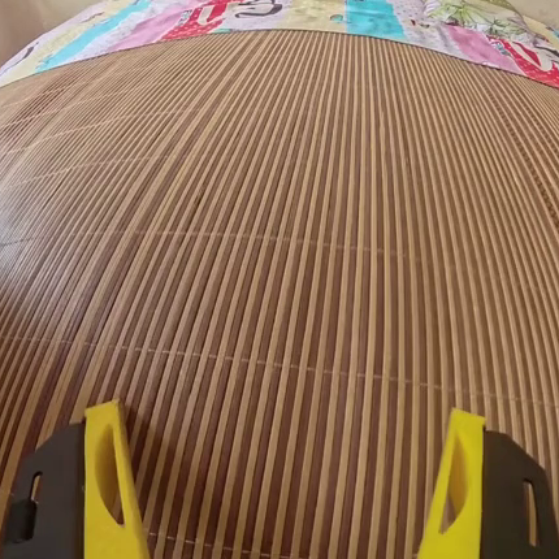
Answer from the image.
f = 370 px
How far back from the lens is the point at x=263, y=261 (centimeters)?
about 23.6 centimeters
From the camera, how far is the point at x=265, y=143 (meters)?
about 0.335 meters
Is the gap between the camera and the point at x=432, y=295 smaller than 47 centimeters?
yes
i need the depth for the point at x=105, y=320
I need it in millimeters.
about 213 millimeters
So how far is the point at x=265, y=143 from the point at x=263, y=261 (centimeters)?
about 15.0 centimeters
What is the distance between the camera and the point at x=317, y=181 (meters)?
about 0.293 meters
